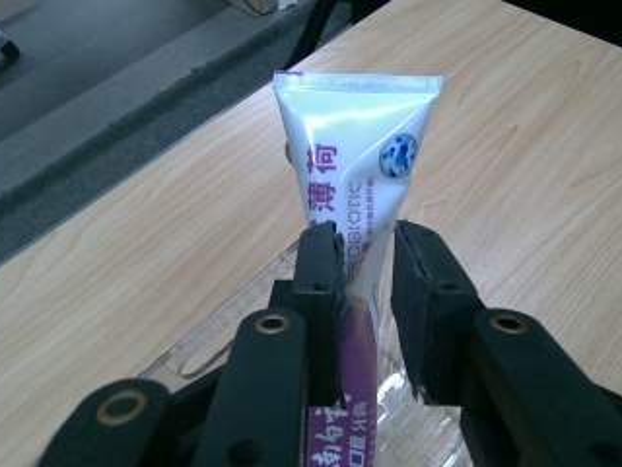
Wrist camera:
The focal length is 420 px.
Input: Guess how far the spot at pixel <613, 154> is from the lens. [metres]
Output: Roughly 0.289 metres from the viewpoint.
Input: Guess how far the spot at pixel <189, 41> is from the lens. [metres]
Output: Roughly 1.420 metres from the viewpoint.
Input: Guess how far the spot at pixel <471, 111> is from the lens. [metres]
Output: Roughly 0.323 metres from the viewpoint.
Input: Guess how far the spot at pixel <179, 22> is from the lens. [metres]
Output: Roughly 1.485 metres from the viewpoint.
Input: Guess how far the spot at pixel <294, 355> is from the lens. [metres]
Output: Roughly 0.063 metres from the viewpoint.
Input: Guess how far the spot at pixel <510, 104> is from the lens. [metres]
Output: Roughly 0.324 metres from the viewpoint.
